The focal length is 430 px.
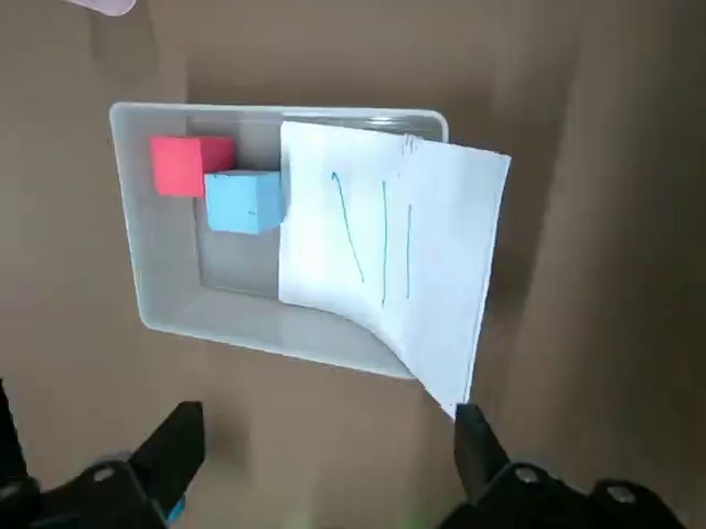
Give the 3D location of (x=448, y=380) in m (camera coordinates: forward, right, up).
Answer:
(0.348, 0.076, -0.090)

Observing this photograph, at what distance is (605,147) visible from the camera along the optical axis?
0.383 m

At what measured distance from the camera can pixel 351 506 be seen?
614mm

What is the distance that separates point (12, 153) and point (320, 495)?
25.65 inches

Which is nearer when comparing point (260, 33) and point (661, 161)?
point (661, 161)

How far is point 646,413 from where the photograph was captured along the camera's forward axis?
1.468 ft

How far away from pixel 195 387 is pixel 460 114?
51.6cm

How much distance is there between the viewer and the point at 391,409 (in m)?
0.540

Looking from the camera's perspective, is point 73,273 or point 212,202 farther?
point 73,273

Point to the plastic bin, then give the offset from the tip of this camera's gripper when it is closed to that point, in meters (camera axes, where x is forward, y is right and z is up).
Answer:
(167, 266), offset (0.345, -0.212, 0.056)

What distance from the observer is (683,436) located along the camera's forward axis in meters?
0.444

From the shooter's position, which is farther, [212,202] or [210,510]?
[210,510]

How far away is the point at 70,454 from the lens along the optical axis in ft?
2.558

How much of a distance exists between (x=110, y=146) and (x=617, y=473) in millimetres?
721

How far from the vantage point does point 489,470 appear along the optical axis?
0.105 meters

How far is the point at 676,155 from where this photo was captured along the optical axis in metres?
0.370

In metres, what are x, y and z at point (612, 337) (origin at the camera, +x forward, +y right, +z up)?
(0.434, 0.263, -0.069)

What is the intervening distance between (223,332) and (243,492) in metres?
0.352
